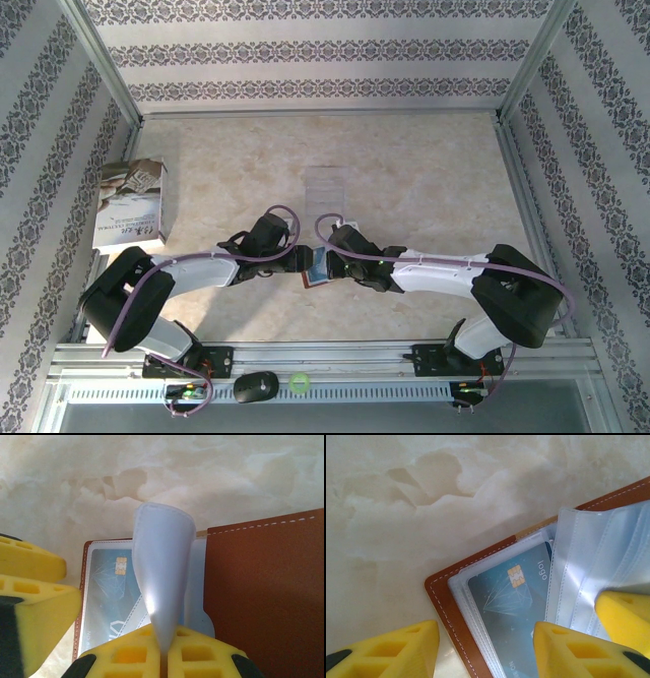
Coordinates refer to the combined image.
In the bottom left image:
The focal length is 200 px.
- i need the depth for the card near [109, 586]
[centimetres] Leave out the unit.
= 12.9
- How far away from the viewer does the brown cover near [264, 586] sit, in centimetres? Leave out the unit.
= 9.7
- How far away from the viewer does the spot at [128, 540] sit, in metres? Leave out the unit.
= 0.128
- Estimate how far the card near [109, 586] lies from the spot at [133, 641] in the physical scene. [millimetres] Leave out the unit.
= 62
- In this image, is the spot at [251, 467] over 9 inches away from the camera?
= no
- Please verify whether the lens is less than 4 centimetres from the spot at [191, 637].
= no
